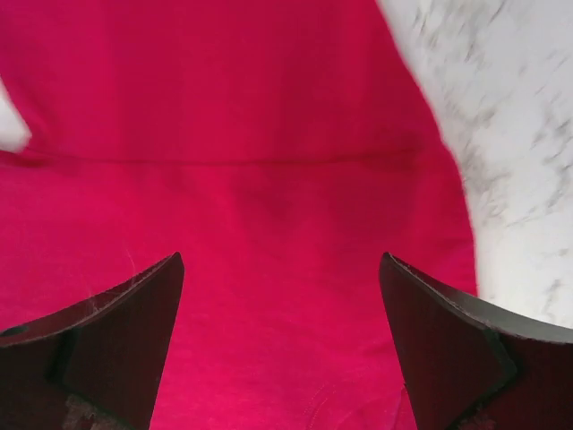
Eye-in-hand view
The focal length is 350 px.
How far away is the point @ <251, 81> from the hand's fingertips in inches? Round it. Answer: about 4 inches
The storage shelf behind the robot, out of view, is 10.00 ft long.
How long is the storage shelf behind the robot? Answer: The storage shelf is 10.00 ft long.
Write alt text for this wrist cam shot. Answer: Two dark gripper fingers over a reddish-pink cloth on a marbled surface.
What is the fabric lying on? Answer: A white and grey marbled surface.
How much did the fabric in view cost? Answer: Can't tell from a photo.
